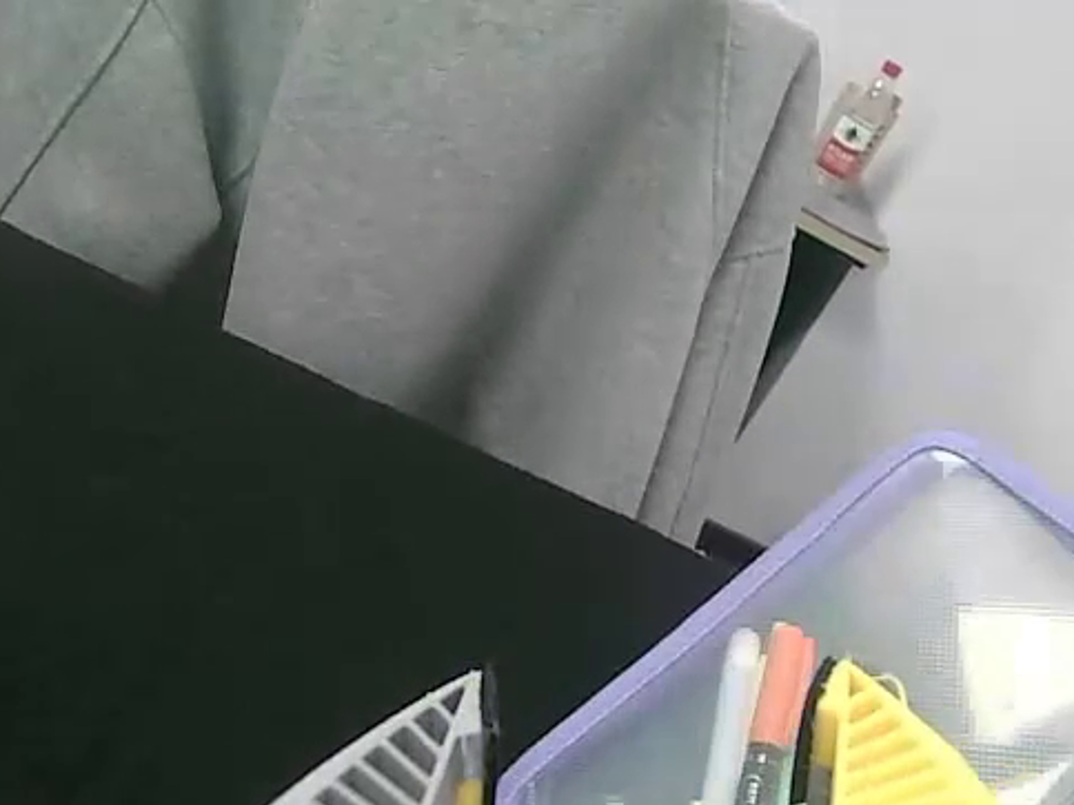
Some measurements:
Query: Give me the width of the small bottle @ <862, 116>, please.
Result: 0.10 m
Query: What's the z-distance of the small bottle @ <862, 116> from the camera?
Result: 1.65 m
